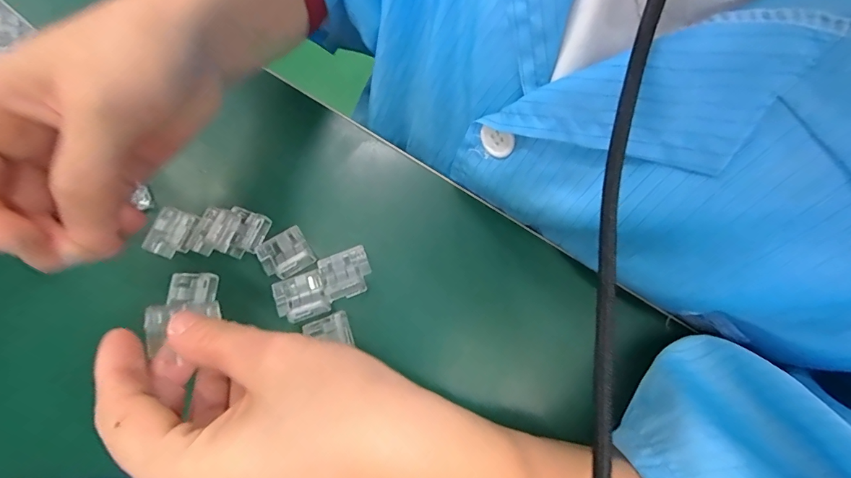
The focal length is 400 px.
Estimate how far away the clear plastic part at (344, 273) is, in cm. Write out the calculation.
Edge pixels: (322, 283), (370, 267)
Physical size ≈ 3.0 cm
Apparent size = √((370 - 322)² + (283 - 267)²) = 51 px
Distance from the camera = focal length · physical size / apparent size = 400 · 3.0 / 51 = 23.5 cm
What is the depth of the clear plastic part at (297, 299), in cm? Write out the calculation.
Edge pixels: (278, 314), (328, 297)
Physical size ≈ 3.0 cm
Apparent size = √((328 - 278)² + (314 - 297)²) = 53 px
Distance from the camera = focal length · physical size / apparent size = 400 · 3.0 / 53 = 22.6 cm
